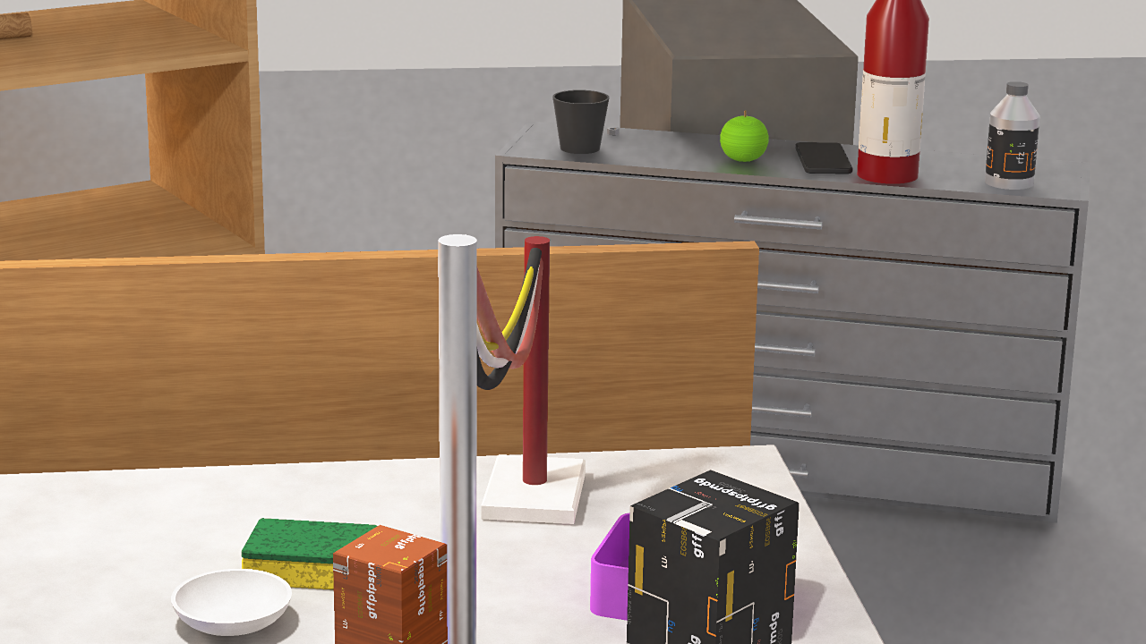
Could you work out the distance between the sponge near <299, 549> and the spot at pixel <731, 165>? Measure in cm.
180 cm
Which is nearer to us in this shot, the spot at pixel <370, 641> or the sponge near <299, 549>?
the spot at pixel <370, 641>
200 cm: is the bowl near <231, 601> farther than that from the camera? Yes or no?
no
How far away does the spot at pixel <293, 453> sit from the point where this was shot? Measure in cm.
194 cm
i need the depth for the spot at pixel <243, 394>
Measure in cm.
192 cm
